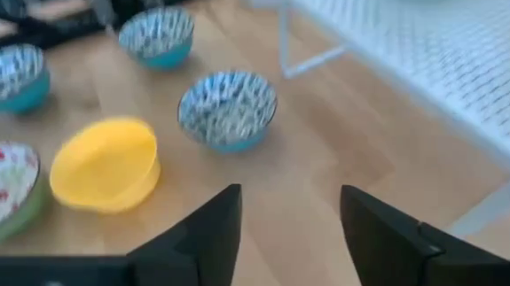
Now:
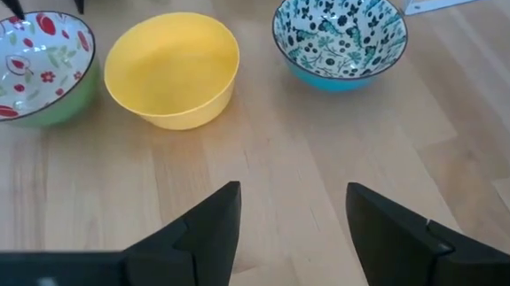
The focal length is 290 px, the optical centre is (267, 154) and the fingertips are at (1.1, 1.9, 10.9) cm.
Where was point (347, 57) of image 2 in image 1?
[245, 120]
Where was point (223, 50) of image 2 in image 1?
[143, 138]
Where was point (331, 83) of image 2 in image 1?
[236, 143]
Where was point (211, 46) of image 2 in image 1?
[134, 138]
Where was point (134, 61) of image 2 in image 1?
[74, 165]
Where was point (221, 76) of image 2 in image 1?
[146, 157]
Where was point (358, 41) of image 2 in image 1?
[251, 106]
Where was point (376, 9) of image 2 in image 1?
[255, 83]
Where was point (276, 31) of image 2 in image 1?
[181, 119]
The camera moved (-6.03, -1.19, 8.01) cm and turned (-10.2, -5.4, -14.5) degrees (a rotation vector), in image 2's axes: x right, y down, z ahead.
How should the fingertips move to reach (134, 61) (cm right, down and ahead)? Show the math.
In image 1: (74, 165)
Lens distortion: small, but the shift is too small to rely on once the turn is undone
Estimated depth ≈ 29.8 cm
Right of the camera = (x - centre x) * depth / focal length = (134 - 267) * 29.8 / 290 = -13.7 cm
Down from the camera = (y - centre y) * depth / focal length = (61 - 154) * 29.8 / 290 = -9.6 cm
From the fingertips = (right, down, depth) - fingertips = (-13.7, -9.6, 29.8) - (1.1, 1.9, 10.9) = (-14.8, -11.5, 18.9) cm
If I closed now, would that point be between the fingertips? no
